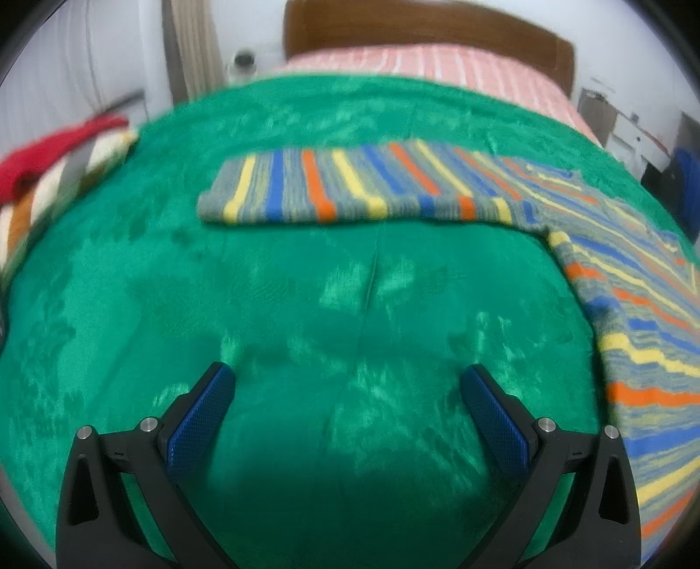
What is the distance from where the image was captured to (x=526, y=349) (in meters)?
0.102

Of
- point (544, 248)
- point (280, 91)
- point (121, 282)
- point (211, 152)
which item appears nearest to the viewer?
point (121, 282)

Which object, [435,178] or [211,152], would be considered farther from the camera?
[211,152]

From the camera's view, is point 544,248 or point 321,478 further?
point 544,248

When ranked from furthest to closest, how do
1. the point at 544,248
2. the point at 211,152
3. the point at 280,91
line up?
the point at 280,91
the point at 211,152
the point at 544,248

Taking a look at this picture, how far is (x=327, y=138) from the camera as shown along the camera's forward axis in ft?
0.788

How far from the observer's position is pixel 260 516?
63 mm

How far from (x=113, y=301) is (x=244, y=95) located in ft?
1.932

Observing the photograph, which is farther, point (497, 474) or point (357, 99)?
point (357, 99)

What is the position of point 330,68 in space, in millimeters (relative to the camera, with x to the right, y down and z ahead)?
(-82, -1101, 1010)

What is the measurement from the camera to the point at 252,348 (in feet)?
0.338

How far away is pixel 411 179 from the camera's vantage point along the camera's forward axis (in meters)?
0.182

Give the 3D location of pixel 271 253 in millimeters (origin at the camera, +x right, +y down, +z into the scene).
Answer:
(-40, -20, 138)

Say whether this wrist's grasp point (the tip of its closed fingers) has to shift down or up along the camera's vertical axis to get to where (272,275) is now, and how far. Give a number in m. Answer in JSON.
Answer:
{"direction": "up", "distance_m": 0.042}

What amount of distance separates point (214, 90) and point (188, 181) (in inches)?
81.23

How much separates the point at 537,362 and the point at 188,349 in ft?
0.505

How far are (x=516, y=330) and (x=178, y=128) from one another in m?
0.527

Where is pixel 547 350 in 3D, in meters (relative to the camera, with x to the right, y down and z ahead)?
(0.095, 0.028, 0.101)

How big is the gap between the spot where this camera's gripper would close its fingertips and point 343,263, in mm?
48

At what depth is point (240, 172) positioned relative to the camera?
185 millimetres

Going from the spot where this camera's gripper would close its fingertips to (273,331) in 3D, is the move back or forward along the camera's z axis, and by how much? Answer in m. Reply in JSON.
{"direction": "back", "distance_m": 0.022}

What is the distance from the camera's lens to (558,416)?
8.0 cm

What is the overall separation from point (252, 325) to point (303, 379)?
0.109 feet

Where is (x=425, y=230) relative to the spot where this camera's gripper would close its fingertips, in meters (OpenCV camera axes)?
(0.046, -0.071, 0.022)

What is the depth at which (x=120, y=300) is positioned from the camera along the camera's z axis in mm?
114

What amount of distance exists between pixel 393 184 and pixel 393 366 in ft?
0.422

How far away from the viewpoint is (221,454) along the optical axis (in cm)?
7.6
